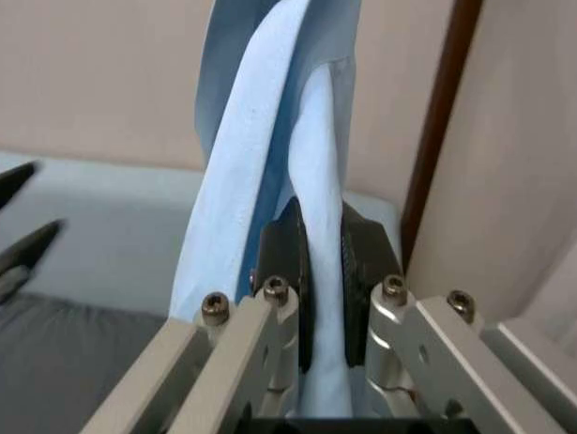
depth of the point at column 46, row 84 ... 80.8 cm
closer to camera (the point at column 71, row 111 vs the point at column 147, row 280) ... The point at column 71, row 111
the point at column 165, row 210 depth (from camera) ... 87.1 cm
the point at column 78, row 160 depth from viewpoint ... 92.3 cm
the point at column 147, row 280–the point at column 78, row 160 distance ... 34.9 cm
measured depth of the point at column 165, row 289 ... 101.6 cm
